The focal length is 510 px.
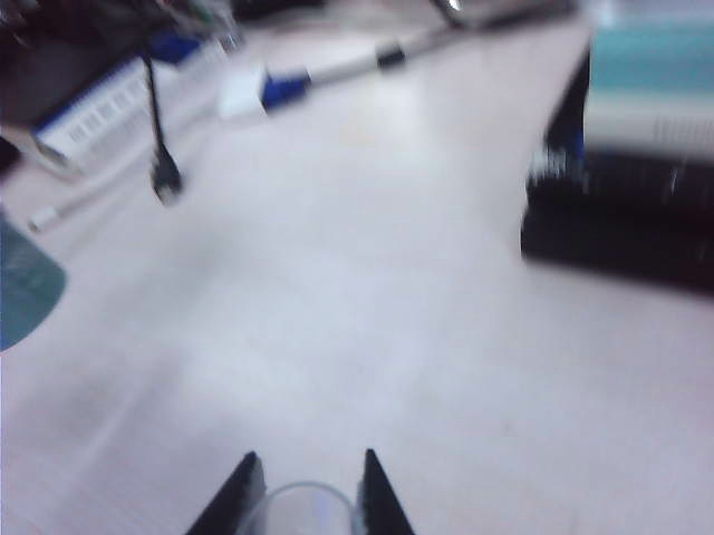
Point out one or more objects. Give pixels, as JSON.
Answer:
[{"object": "lid", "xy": [298, 512]}]

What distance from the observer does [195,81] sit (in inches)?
19.87

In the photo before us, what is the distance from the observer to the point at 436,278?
0.867 feet

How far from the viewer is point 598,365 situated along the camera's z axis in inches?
8.28

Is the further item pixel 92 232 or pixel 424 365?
pixel 92 232

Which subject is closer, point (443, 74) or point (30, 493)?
point (30, 493)

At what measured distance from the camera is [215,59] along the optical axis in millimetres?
518

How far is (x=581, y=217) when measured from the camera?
0.735ft

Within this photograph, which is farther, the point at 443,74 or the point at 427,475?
the point at 443,74

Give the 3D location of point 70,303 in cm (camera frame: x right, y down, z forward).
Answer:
(-19.9, 2.6, 34.6)

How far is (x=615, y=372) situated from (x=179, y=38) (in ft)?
1.75

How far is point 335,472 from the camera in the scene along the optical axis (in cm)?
21.6

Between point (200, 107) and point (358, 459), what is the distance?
14.83 inches

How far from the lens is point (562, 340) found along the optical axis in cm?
22.2

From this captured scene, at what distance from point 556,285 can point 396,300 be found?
78 mm

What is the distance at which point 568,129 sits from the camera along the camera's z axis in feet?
0.77

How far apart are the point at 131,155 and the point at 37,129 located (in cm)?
12.8

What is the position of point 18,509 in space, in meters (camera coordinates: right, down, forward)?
(-0.173, 0.123, 0.253)
